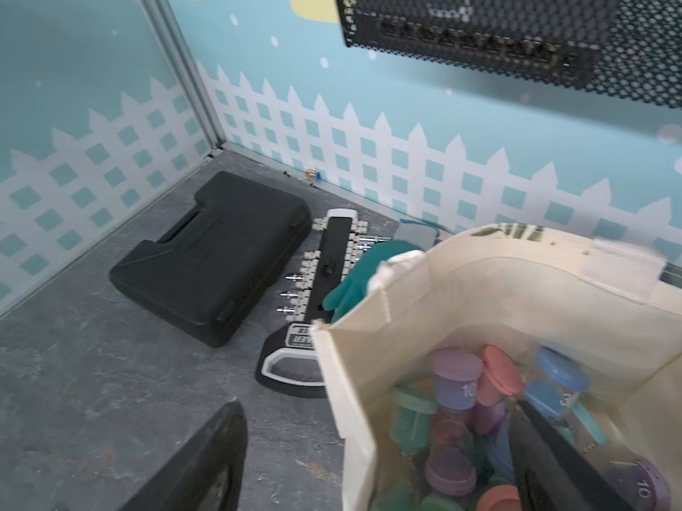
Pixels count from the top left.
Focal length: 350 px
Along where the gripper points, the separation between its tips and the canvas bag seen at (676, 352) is 122mm.
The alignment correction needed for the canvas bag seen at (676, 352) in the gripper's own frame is 208mm to the right and 90mm down.
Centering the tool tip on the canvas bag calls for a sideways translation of 208mm to the right.
